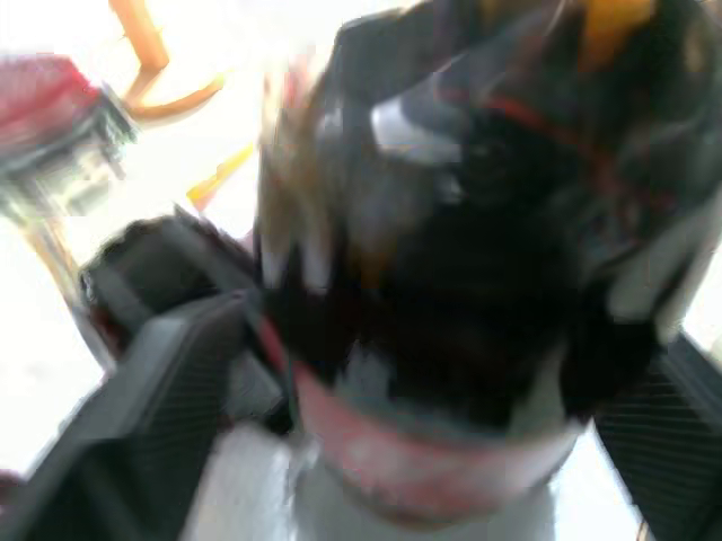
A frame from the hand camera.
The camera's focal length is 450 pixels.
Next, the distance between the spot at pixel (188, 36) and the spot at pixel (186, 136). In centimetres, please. Estimated: 12.5 centimetres.
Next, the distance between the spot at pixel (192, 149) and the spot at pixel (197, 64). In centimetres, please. Estimated: 9.4 centimetres.
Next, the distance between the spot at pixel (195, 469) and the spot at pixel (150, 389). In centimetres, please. Estimated: 1.8 centimetres.
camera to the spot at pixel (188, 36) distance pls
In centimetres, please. I'd say 37.8 centimetres.
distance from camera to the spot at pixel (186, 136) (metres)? Looks like 0.317 metres.
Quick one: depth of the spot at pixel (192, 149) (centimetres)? Around 30.8 centimetres.
